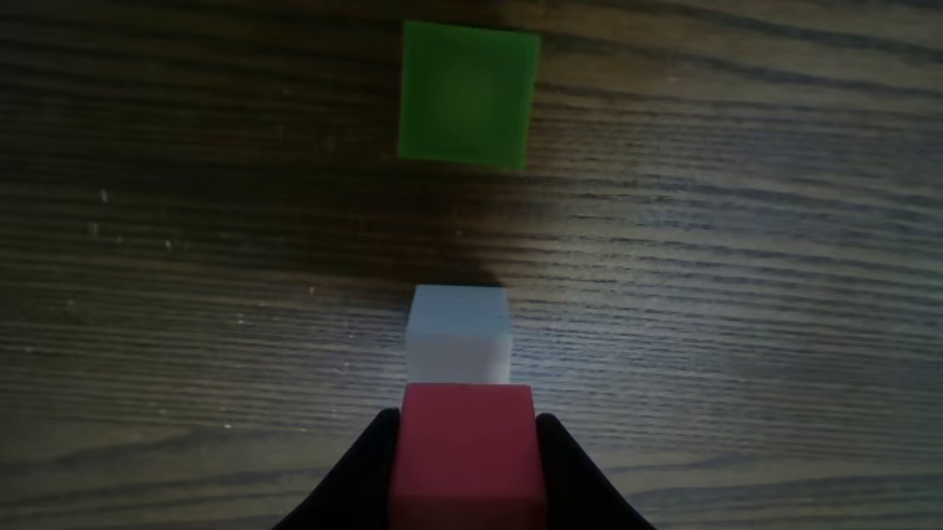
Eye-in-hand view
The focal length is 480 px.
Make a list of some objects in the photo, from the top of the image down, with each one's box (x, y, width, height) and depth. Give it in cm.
green cube: [399, 21, 140, 148], 9.3 cm
white cube: [407, 284, 106, 100], 11.7 cm

